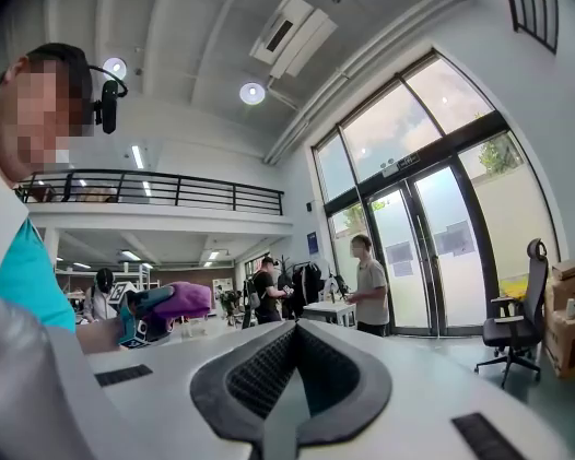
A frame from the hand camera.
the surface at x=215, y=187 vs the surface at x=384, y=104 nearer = surface at x=384, y=104
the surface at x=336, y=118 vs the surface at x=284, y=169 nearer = surface at x=336, y=118
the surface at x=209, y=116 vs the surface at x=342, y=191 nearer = surface at x=342, y=191
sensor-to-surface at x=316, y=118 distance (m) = 3.68
